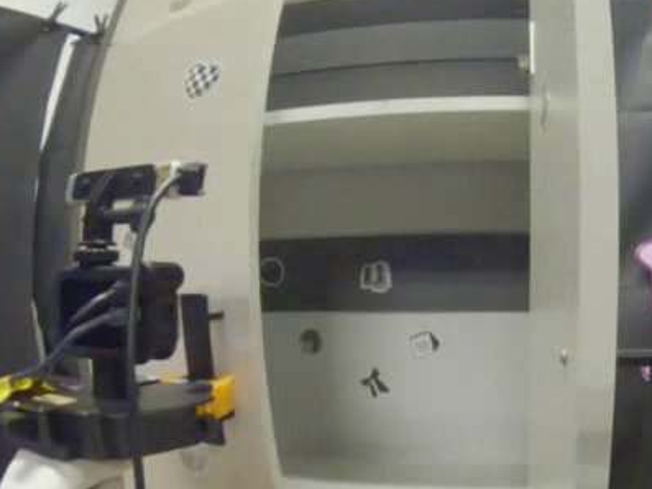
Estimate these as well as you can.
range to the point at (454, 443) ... 29 inches
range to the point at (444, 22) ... 22 inches
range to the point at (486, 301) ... 29 inches
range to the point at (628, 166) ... 35 inches
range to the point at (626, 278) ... 34 inches
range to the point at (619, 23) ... 38 inches
